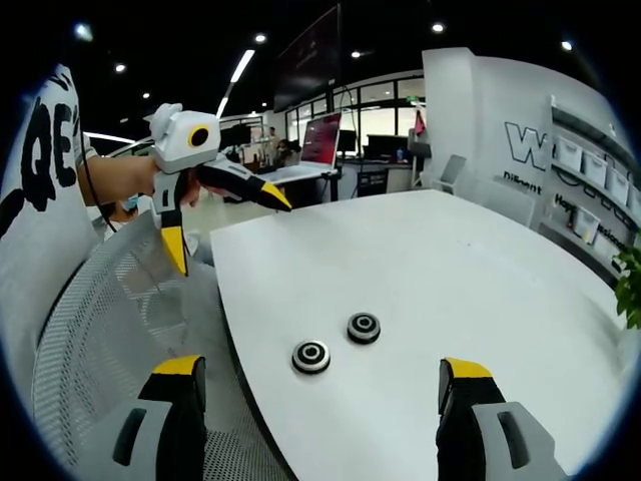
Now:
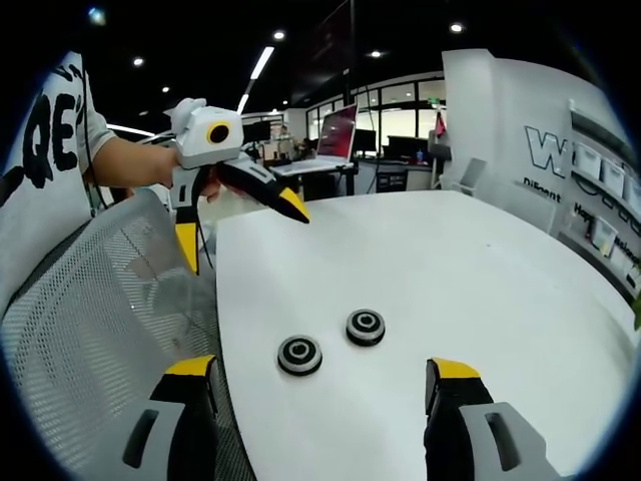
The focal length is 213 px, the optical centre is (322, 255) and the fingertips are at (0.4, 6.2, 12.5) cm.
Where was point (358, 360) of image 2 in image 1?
[359, 357]
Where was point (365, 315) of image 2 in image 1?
[363, 317]
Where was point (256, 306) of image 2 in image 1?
[262, 314]
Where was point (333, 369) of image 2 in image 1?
[339, 366]
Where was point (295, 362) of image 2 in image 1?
[309, 362]
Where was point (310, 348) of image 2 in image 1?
[320, 350]
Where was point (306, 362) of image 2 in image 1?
[317, 362]
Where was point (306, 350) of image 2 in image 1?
[317, 352]
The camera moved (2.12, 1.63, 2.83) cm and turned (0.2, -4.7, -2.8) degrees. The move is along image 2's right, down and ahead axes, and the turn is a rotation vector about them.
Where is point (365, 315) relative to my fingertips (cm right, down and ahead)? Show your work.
Match in image 1: (363, 317)
Lens distortion: too large to triangulate
Depth ≈ 22.7 cm
Right of the camera ≈ 4.7 cm
Down from the camera ≈ 6.7 cm
Offset = (right, down, depth) − fingertips = (4.7, 6.7, 22.7) − (0.4, 6.2, 12.5) = (4.3, 0.5, 10.2) cm
Between the fingers? no
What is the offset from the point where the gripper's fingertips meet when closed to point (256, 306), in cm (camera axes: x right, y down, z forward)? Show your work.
Match in image 1: (262, 314)
Lens distortion: small
With the camera's turn undone = (262, 314) rotated by (-0.2, 4.7, 2.8) degrees = (278, 311)
Disparity in x = 278 − 256 = 22 px
Pixels from centre = 278 − 322 = -44 px
Depth = (focal length × move right − pixels from centre × move ahead) / disparity = (213 × 2.12 − (-44) × 2.83) / 22 = (451.56 − (-124.52)) / 22 = 576.08 / 22 = 26.2 cm
Right of the camera ≈ -8.5 cm
Down from the camera ≈ 6.6 cm
Offset = (right, down, depth) − fingertips = (-8.5, 6.6, 26.2) − (0.4, 6.2, 12.5) = (-8.9, 0.4, 13.7) cm
Between the fingers? no
